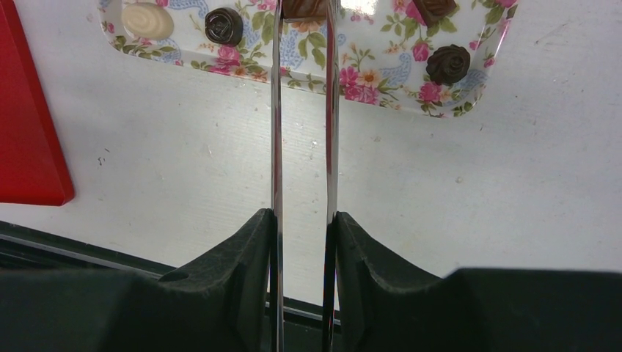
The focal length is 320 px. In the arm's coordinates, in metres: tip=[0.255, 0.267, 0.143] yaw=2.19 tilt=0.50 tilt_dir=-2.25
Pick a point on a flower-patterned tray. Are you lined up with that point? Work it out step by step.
Flower-patterned tray: at (381, 76)
Spot straight below the gripper: (327, 138)
Offset right in the picture ≈ 0.040 m
Offset up in the picture ≈ 0.051 m
Picture right, in the arm's axes = (cos(yaw), sin(yaw)) = (cos(2.19), sin(2.19)) = (-0.580, 0.814)
Picture up, in the arm's axes = (-sin(yaw), cos(yaw)) = (-0.814, -0.580)
Move = offset right × picture right + offset up × picture up = 0.040 × (-0.580, 0.814) + 0.051 × (-0.814, -0.580) = (-0.065, 0.003) m
New position = tip + move = (0.255, 0.267) + (-0.065, 0.003) = (0.190, 0.270) m
Length of the move = √((-0.065)² + 0.003²) = 0.065 m
Lined up (within 0.02 m)? 0.065 ≥ 0.02, so no
